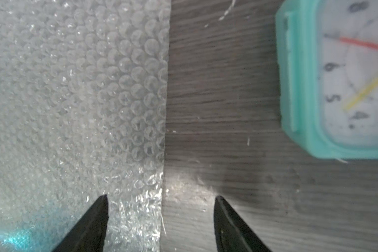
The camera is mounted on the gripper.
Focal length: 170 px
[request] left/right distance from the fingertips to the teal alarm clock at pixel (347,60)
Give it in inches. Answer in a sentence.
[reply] Laterally, the teal alarm clock at pixel (347,60) lies away from the gripper tips by 2.5 in right.
